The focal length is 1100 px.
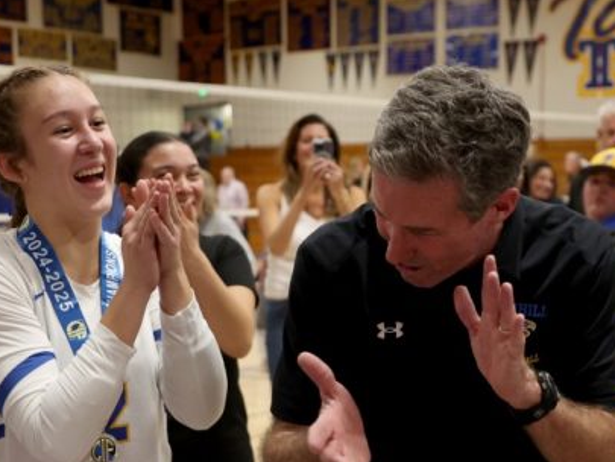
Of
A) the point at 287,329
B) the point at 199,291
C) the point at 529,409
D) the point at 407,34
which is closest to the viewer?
the point at 529,409

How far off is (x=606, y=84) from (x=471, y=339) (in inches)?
641

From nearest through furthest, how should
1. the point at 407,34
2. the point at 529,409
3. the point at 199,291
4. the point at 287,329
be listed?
1. the point at 529,409
2. the point at 287,329
3. the point at 199,291
4. the point at 407,34

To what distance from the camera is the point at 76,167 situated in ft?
8.35

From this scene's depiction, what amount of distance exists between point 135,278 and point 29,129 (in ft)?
1.64

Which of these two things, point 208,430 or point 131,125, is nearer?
point 208,430

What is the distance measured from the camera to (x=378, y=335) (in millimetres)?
2184

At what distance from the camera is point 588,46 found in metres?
17.7

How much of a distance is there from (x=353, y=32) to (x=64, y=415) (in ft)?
62.1

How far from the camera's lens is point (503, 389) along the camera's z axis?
191 cm

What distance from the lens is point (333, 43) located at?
68.8 ft

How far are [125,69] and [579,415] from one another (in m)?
21.7

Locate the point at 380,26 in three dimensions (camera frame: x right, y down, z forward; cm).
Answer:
(135, -366, 2027)

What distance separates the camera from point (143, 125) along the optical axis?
21130 millimetres

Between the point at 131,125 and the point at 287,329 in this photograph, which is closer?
the point at 287,329

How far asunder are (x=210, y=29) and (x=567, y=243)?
21.6m

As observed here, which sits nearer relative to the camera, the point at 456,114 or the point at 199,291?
the point at 456,114

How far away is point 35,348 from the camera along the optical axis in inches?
92.8

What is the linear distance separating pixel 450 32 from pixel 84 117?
17.3m

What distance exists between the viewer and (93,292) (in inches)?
101

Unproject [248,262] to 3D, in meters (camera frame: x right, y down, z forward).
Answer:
(-0.18, 0.10, 3.50)

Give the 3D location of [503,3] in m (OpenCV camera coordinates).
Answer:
(3.31, -3.80, 18.71)

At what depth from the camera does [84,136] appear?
2.57 m
